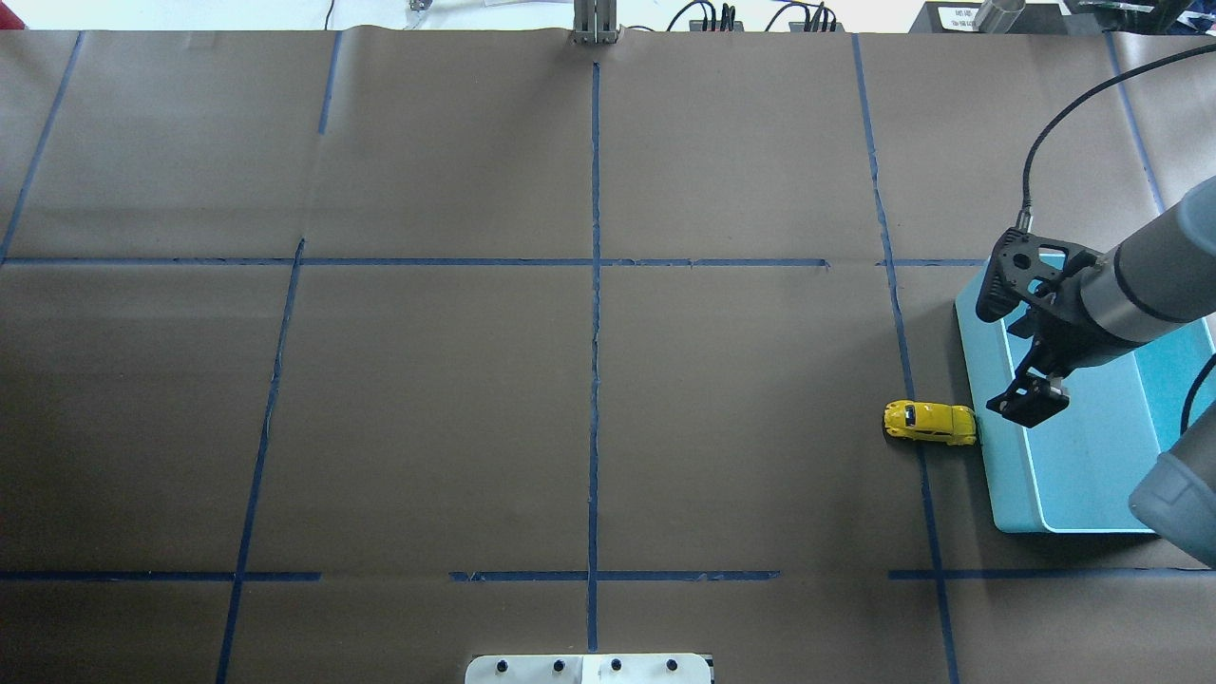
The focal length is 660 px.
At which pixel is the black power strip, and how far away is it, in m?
(826, 21), 1.128 m
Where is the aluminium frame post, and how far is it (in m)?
(594, 21), 0.990 m
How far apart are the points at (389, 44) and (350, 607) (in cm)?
80.9
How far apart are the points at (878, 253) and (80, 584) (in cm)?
104.7
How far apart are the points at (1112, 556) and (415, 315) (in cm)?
88.8
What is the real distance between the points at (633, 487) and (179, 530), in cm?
52.7
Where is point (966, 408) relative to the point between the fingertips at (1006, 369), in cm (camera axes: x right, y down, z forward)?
2.1, 5.3, 11.6
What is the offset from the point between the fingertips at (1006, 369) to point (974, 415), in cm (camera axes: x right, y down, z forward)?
3.1, 6.1, 11.8
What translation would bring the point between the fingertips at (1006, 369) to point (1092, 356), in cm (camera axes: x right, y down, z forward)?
-1.1, -1.6, -13.9
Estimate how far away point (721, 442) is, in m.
0.814
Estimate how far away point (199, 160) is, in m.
0.946
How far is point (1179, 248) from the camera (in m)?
0.437
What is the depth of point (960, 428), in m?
0.794
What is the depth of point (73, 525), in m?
0.765
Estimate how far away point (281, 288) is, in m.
0.884
